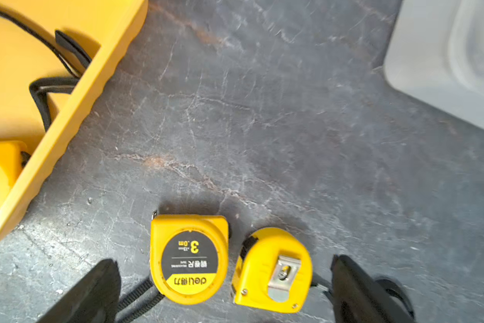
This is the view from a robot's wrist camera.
Prompt: I need the width of the half-hidden tape measure at (273,275). [inches]
Response: 2.4 inches

Prompt: What's the camera's distance to the half-hidden tape measure at (273,275), in inches?
Response: 7.7 inches

